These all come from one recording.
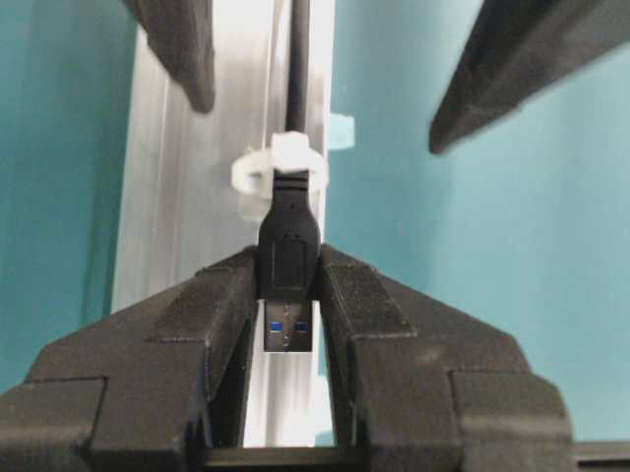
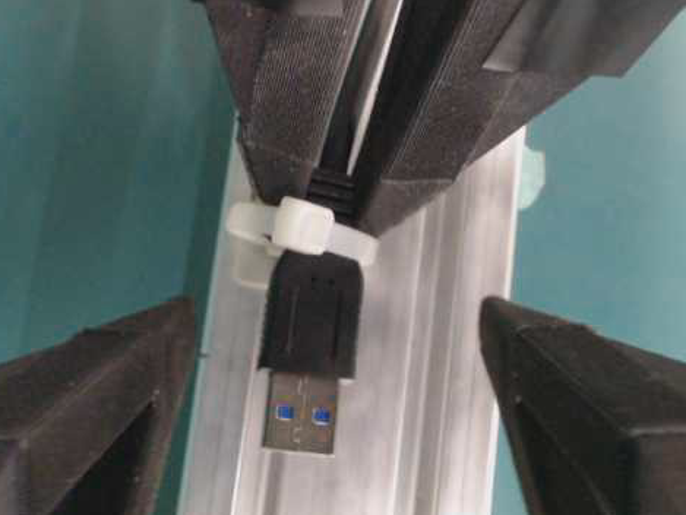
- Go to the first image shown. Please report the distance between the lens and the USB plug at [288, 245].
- The camera's distance to the USB plug at [288, 245] comes out to 15.5 cm.
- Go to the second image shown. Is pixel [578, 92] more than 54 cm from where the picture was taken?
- No
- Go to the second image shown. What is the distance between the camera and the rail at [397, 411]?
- The distance between the lens and the rail at [397, 411] is 18.3 cm.
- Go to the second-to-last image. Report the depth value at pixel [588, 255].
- Seen from the camera, pixel [588, 255] lies at a depth of 21.2 cm.
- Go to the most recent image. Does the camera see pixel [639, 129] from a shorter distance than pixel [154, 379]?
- No
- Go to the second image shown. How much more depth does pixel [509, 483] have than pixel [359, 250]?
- The additional distance from the camera to pixel [509, 483], beyond pixel [359, 250], is 5.7 cm.
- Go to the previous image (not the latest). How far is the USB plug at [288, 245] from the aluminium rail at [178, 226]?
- From the USB plug at [288, 245] to the aluminium rail at [178, 226] it is 4.4 cm.
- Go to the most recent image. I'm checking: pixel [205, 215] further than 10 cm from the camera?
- Yes
